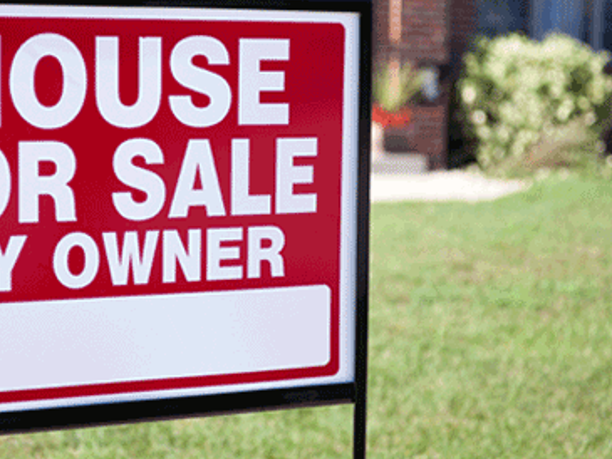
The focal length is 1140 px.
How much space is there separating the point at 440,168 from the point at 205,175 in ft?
33.8

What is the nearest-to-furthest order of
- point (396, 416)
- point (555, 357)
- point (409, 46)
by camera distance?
point (396, 416)
point (555, 357)
point (409, 46)

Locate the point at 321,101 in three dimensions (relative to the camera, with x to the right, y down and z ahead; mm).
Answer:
(31, -264, 2342)

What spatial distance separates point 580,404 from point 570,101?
795cm

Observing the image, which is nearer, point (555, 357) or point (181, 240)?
point (181, 240)

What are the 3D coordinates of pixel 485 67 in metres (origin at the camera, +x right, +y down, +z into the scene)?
(1.97, -1.78, 12.59)

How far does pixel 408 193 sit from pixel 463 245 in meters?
2.80

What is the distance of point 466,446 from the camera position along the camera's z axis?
12.9ft

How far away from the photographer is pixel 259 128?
2.29 m

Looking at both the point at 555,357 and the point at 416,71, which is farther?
the point at 416,71

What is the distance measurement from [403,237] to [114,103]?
17.9 feet

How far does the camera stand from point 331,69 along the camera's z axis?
235 centimetres

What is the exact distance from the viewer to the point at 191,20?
86.6 inches

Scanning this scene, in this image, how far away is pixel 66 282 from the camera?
216 centimetres

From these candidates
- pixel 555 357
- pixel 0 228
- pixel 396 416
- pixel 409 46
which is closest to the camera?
pixel 0 228

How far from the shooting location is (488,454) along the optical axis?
385cm

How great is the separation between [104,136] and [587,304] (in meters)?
4.26

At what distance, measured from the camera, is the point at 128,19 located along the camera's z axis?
215 centimetres

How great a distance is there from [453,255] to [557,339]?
5.58ft

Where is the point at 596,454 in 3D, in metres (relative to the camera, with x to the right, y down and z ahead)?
(0.97, 0.75, 3.87)

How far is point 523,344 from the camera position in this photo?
17.2 ft

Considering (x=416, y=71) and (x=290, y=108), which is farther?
(x=416, y=71)

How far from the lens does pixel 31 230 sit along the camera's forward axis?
2.12 meters
